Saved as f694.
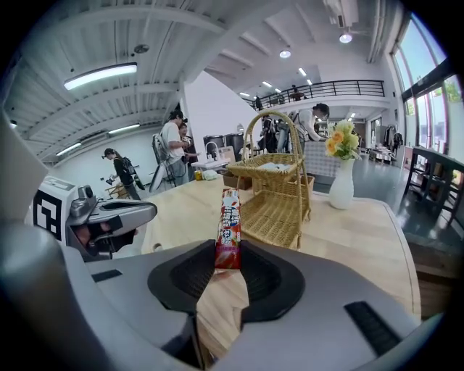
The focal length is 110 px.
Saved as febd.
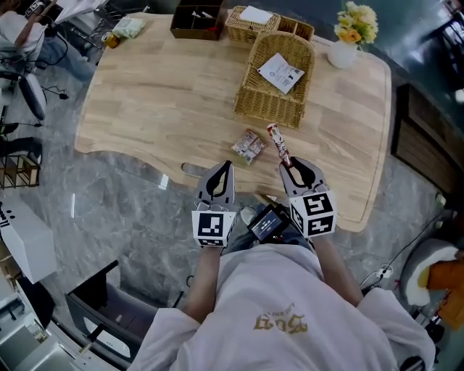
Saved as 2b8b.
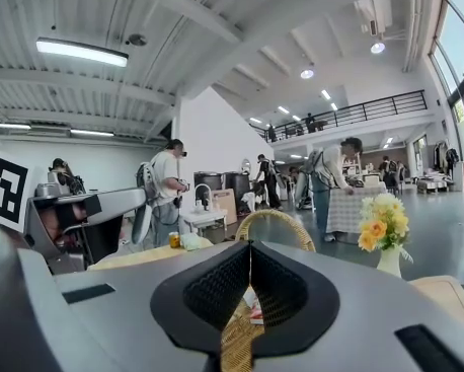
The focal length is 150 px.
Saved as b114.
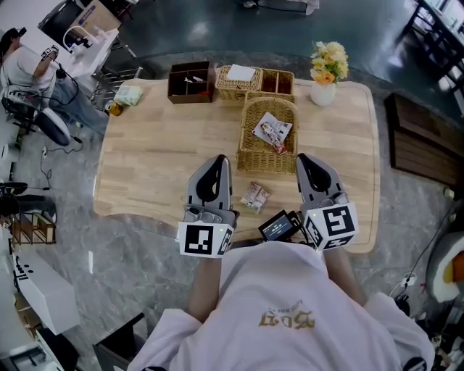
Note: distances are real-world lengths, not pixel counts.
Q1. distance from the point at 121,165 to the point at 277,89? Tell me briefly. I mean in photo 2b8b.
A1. Around 21.0 ft.

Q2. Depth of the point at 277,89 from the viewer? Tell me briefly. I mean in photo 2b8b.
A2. About 18.0 ft from the camera.

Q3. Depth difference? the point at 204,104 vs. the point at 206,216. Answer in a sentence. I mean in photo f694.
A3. I'd say 6.3 ft.

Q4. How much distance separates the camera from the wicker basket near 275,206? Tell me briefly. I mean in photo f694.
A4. 1.4 ft from the camera.

